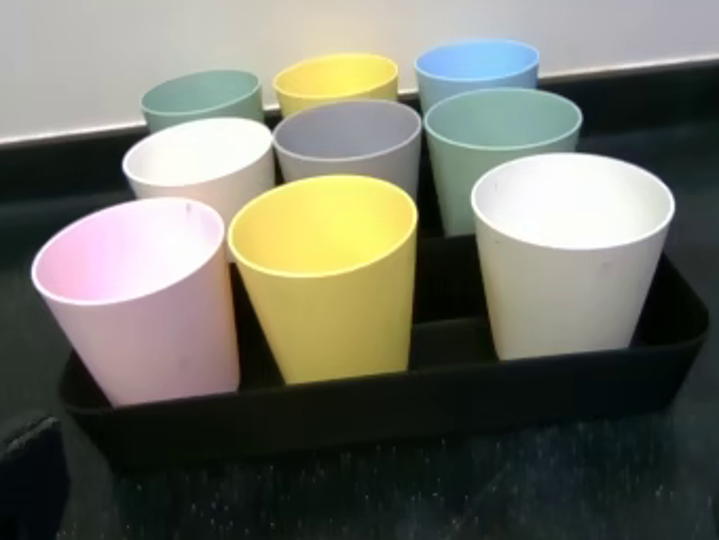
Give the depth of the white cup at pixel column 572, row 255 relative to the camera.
About 0.243 m
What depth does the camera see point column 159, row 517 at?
About 0.269 m
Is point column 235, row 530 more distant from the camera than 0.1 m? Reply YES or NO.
YES
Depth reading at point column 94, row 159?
About 0.488 m
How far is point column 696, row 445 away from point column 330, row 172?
About 0.194 m
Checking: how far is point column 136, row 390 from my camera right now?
About 0.265 m
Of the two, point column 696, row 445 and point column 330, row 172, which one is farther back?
Point column 330, row 172
